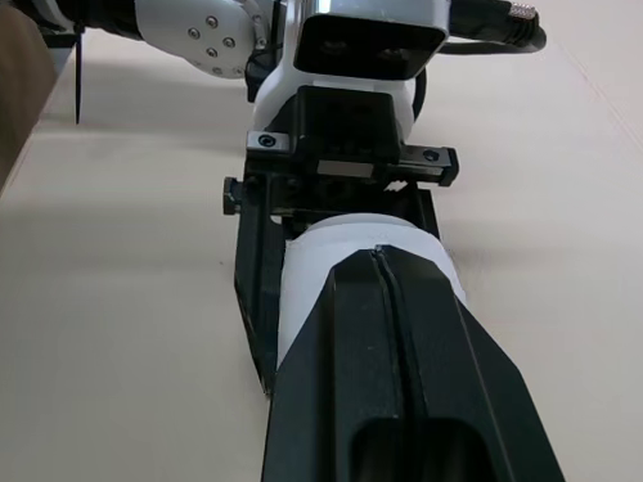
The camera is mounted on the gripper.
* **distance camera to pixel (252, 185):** 0.17 metres.
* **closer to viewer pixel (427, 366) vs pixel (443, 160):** Pixel (427, 366).
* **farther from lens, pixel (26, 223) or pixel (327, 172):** Pixel (26, 223).
